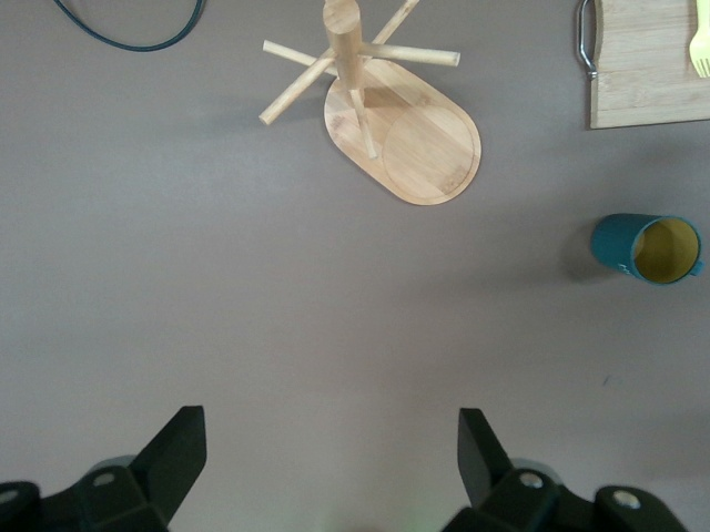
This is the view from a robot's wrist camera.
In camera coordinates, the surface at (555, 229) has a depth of 0.59 m.
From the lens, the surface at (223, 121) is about 0.57 m away.
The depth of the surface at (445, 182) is 0.57 m.
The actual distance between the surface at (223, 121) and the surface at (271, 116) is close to 0.29 m.
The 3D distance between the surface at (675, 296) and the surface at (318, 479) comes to 0.59 m.
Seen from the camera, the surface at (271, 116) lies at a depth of 0.31 m.
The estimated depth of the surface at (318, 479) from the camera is 0.67 m.
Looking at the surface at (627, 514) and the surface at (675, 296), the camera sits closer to the surface at (627, 514).
